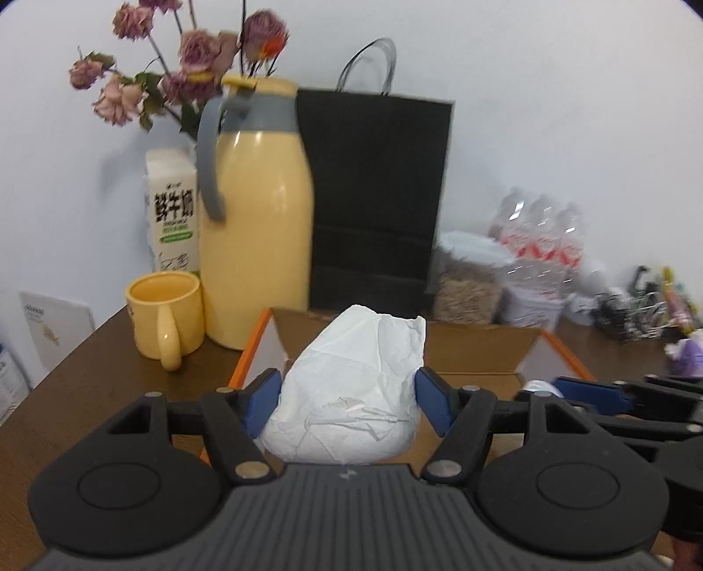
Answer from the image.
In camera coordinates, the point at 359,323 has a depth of 0.168 metres.
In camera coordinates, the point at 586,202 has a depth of 0.521 metres.
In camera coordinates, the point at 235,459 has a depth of 0.062 metres.
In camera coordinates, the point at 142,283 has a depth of 0.357 metres.
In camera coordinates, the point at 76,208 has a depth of 0.585 metres.
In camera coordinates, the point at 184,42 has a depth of 0.270 metres.
